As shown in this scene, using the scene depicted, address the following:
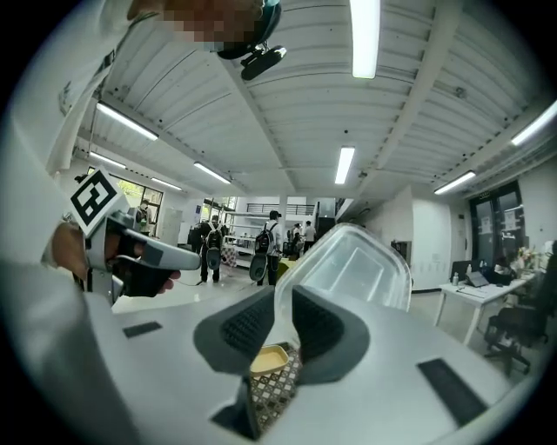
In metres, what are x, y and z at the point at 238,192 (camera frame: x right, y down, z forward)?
(-1.767, -1.111, 4.862)

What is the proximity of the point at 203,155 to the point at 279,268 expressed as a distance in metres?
3.167

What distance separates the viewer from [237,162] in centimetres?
299.2

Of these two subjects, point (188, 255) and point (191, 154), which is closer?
point (188, 255)

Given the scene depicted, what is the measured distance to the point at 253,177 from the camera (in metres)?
3.771

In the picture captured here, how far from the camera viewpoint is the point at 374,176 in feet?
8.178

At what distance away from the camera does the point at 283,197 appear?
4359 mm

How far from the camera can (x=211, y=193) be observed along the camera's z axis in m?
5.006

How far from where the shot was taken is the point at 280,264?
243.7 centimetres

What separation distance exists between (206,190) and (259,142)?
3788 mm

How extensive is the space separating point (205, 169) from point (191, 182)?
2.270 meters

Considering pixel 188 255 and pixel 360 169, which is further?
pixel 360 169

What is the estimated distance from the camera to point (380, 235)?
4.000 meters

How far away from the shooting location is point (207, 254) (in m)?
2.455

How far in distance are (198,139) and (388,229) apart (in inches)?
220.75

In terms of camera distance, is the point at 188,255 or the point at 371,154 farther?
the point at 371,154

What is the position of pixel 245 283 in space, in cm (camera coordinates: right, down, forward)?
(-88.7, 147.5, 284.4)

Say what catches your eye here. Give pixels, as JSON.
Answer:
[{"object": "yellow tray", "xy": [268, 359]}, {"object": "clear container", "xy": [357, 265]}]
